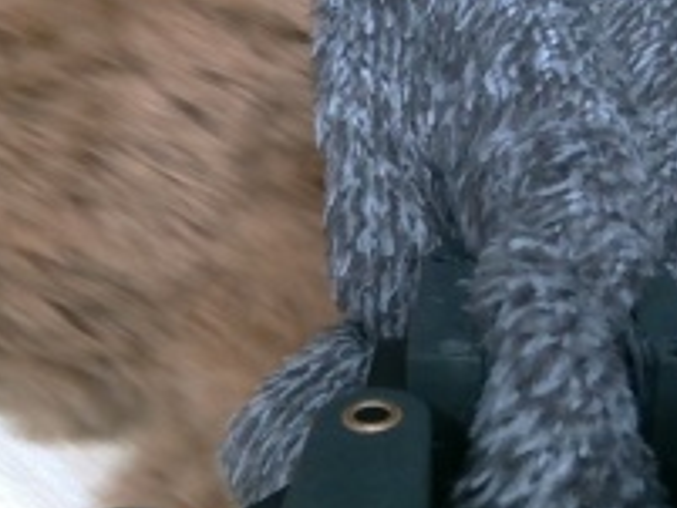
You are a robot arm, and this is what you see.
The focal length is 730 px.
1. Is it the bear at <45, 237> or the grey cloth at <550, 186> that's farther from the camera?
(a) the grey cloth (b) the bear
b
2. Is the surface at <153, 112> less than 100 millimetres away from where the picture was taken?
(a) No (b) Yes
a
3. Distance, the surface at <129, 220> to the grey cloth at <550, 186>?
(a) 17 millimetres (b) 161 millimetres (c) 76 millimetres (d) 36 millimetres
c
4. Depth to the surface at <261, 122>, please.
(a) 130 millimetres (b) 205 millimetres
a
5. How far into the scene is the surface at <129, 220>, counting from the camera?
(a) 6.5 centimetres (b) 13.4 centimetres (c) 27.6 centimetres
b
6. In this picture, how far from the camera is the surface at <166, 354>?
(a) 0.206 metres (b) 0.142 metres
b
